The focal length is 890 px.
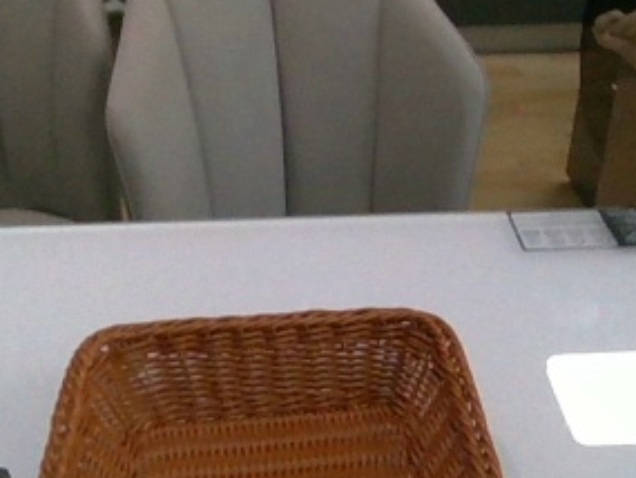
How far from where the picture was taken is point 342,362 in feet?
1.932

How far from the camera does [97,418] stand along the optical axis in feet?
1.763

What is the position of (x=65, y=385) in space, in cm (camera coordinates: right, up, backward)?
(-15.4, -8.9, -53.5)

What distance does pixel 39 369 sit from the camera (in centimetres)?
66.0

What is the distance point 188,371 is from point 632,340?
35.7 cm

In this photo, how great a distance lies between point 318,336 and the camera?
0.582 meters

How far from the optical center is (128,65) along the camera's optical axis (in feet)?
3.335

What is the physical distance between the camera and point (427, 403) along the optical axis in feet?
1.839

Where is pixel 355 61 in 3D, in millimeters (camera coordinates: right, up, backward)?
(45, 211, -1080)

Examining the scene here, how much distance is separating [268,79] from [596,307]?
519 millimetres

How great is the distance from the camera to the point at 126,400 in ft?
1.875

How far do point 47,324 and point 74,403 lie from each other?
20.9cm

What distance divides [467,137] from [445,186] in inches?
2.52

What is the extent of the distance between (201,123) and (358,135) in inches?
7.56

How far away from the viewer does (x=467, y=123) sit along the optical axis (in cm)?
104.5

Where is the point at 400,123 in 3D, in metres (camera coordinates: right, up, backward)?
(0.099, 0.137, -1.082)

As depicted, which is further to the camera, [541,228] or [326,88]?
[326,88]

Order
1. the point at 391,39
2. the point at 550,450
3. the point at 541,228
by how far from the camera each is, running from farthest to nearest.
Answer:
the point at 391,39
the point at 541,228
the point at 550,450

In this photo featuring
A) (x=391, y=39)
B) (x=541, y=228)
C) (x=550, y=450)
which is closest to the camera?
(x=550, y=450)

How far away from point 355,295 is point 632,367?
0.227 meters

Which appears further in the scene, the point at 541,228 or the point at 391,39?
the point at 391,39

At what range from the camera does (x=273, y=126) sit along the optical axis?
43.71 inches
